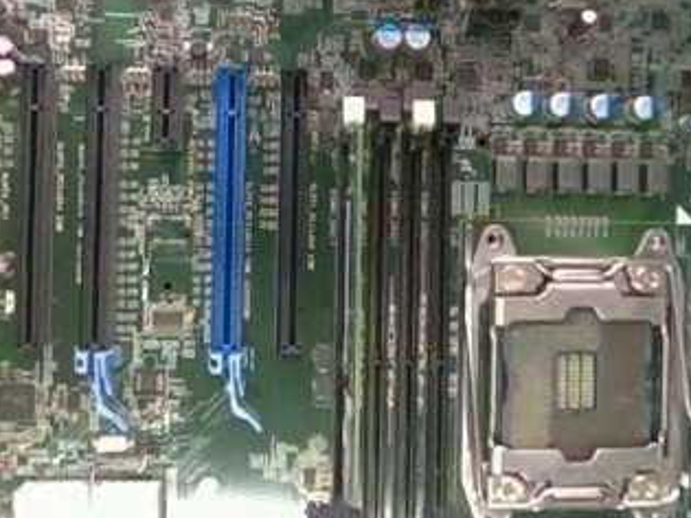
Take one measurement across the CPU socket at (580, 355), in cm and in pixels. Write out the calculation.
Real size ≈ 8.3 cm
Edge pixels: (580, 257), (580, 508)
Size in the image = 508 − 257 = 251 px
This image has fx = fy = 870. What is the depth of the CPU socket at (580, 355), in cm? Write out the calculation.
Depth = focal length × real size ÷ size in the image = 870 × 8.3 ÷ 251 = 28.8 cm
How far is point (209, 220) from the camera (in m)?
0.283
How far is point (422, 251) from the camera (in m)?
0.286
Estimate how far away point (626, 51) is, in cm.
29.7
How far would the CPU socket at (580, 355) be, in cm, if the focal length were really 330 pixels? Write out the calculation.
Depth = focal length × real size ÷ size in the image = 330 × 8.3 ÷ 251 = 10.9 cm
